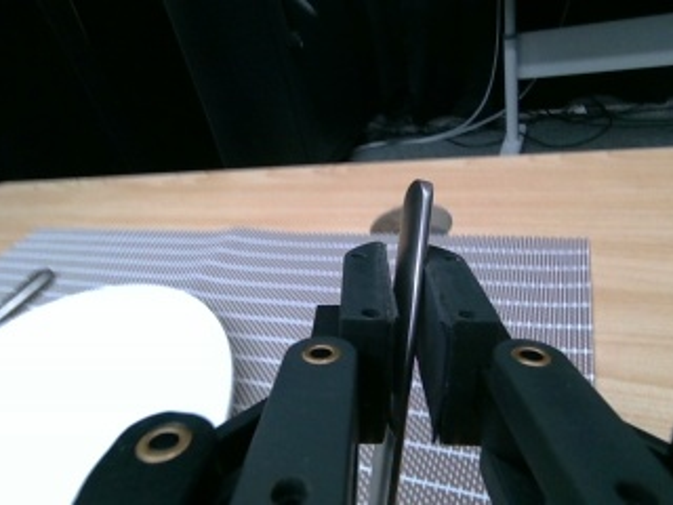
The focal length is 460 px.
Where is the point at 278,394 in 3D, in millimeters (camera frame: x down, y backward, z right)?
(19, -61, -8)

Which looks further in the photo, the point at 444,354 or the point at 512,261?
the point at 512,261

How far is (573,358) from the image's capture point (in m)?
0.17

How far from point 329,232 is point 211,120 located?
1150 millimetres

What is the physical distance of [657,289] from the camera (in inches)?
7.40

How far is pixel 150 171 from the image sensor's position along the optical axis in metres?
1.47

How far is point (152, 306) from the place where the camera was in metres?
0.25

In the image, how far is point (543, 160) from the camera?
0.30 m

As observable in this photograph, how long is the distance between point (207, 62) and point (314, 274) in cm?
120.4

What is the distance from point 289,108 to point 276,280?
125.2 cm

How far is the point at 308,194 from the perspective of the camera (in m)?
0.34

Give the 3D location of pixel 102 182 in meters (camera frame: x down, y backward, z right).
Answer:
(-0.073, -0.485, -0.242)

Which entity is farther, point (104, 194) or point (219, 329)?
point (104, 194)

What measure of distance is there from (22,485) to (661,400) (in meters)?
0.25

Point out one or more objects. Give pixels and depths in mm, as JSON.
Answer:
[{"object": "slim metal utensil", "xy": [417, 215], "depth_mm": 91}]

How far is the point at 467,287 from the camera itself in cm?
8.5

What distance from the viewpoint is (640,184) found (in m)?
0.25

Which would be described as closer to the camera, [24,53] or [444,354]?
[444,354]
